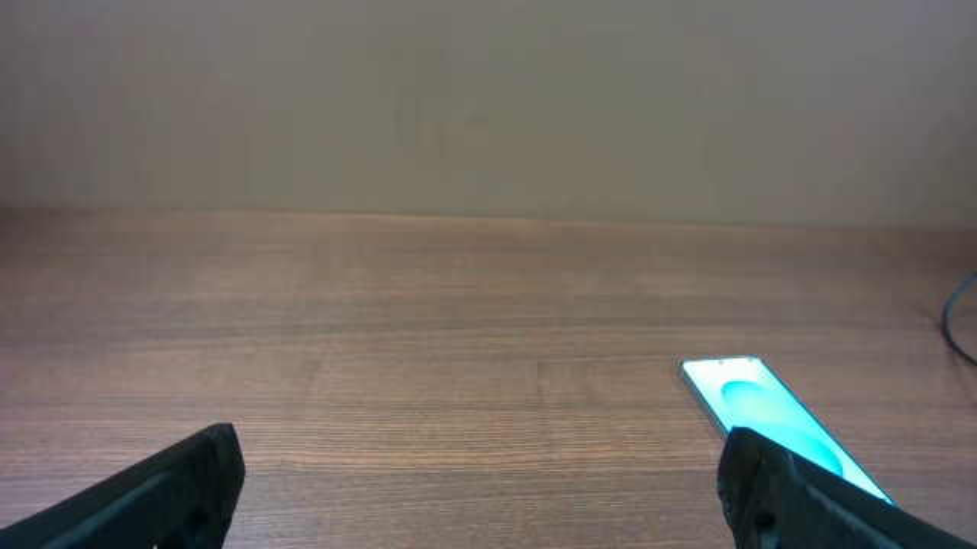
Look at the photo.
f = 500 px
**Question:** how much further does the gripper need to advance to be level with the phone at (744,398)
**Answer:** 20.8 centimetres

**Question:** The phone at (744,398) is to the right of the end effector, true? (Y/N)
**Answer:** Y

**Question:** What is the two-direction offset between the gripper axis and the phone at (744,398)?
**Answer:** right 18.2 centimetres / down 16.1 centimetres

